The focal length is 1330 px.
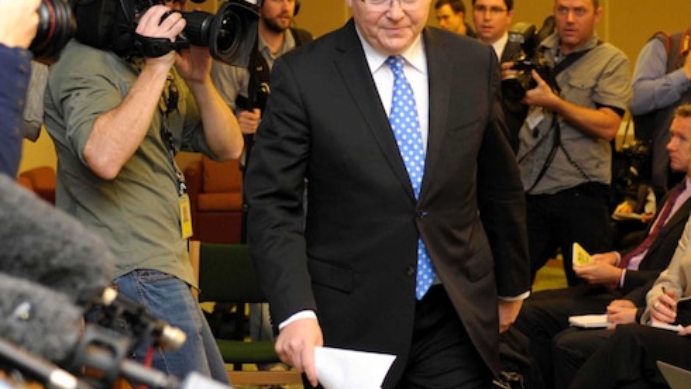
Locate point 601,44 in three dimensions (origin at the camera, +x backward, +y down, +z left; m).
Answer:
(-5.77, -0.65, -1.10)

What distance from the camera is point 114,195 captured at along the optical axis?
2.78 meters

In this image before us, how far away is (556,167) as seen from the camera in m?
5.42

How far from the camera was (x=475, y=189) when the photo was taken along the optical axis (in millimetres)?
2817

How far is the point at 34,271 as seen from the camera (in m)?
1.35

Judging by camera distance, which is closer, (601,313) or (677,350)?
(677,350)

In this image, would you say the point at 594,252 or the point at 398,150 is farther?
the point at 594,252

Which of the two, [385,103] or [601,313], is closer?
[385,103]

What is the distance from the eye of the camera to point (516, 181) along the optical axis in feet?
9.44

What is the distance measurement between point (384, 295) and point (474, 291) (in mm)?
197

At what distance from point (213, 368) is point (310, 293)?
0.38 metres

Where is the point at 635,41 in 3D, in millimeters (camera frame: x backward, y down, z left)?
(-10157, -1156, -2185)

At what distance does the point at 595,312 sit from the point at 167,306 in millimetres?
2274

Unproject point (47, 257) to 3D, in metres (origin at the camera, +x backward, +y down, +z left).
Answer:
(-1.35, 0.06, 0.30)

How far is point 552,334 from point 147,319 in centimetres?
329

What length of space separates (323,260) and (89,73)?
64 centimetres

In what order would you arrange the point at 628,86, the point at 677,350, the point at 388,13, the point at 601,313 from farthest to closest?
the point at 628,86 → the point at 601,313 → the point at 677,350 → the point at 388,13

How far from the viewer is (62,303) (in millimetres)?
1245

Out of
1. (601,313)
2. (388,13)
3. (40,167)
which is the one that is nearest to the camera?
(388,13)

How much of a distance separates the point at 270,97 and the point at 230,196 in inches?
233

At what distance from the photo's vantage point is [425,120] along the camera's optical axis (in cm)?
274

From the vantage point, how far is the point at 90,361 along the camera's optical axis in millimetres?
1247

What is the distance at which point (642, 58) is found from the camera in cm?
566
